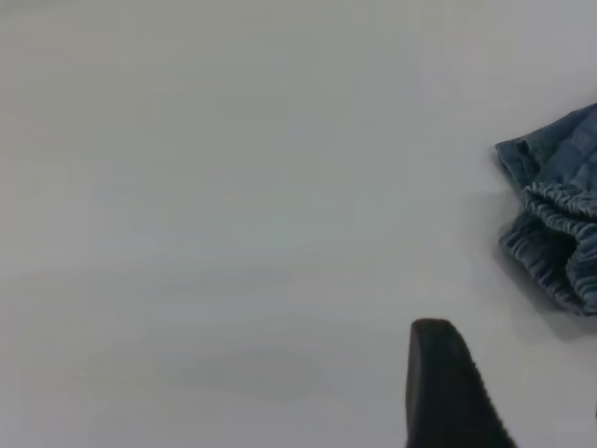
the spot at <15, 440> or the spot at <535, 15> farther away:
spot at <535, 15>
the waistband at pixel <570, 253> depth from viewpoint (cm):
47.7
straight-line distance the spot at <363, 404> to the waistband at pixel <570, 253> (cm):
19.1
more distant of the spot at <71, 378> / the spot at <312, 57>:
spot at <312, 57>
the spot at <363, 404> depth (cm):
43.7
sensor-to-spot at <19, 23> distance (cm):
65.0
